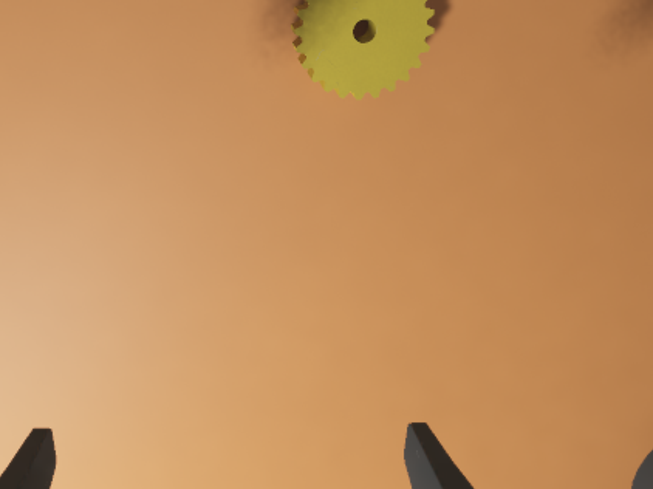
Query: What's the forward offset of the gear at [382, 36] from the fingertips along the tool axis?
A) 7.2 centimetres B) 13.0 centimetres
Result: A
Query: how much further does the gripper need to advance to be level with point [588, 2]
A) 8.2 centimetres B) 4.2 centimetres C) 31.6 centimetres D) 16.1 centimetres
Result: A
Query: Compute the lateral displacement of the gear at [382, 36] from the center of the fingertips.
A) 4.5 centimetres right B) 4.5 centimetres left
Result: A
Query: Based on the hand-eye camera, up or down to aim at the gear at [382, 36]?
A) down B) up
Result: B
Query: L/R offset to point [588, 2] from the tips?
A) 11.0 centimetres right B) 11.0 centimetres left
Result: A
